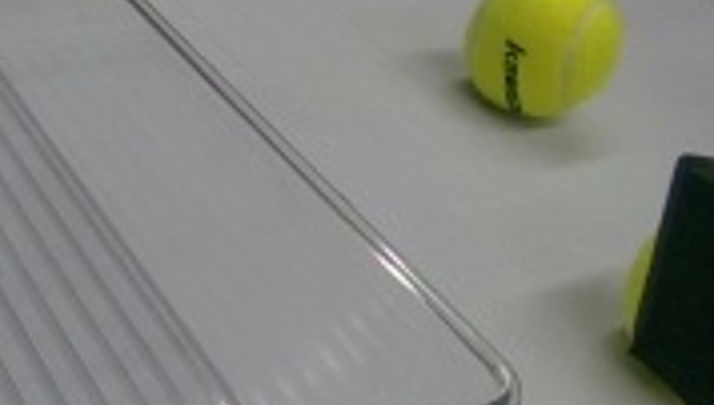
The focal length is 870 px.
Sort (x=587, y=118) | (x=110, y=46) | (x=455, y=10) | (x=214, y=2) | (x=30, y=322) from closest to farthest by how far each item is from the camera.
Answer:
1. (x=30, y=322)
2. (x=110, y=46)
3. (x=214, y=2)
4. (x=587, y=118)
5. (x=455, y=10)

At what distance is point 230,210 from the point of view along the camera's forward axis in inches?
8.96

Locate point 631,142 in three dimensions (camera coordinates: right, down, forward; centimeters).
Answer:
(13.1, -2.9, 46.9)

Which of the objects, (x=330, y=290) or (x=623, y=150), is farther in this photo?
(x=623, y=150)

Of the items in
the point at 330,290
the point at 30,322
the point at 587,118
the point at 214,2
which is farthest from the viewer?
the point at 587,118

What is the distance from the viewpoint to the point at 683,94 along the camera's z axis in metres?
0.55

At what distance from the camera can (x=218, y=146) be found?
0.23m

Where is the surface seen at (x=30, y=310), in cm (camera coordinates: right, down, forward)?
(-9.2, 3.1, 23.3)

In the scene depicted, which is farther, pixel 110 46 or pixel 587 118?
pixel 587 118

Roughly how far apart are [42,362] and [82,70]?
0.10m

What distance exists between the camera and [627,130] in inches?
18.87

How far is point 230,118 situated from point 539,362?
143 millimetres

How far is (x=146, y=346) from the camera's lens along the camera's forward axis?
0.24 metres

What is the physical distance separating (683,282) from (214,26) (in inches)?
13.67

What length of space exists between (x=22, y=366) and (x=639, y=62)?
0.45 meters

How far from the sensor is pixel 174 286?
262 mm

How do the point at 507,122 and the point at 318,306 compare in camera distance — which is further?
the point at 507,122

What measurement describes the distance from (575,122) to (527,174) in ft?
0.25

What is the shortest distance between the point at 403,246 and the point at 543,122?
154mm

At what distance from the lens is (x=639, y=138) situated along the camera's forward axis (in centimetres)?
47.5

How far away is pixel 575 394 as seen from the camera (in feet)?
0.97

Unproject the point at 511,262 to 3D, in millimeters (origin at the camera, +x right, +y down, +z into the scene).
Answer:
(55, 23, 343)

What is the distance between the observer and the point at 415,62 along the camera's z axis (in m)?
0.46
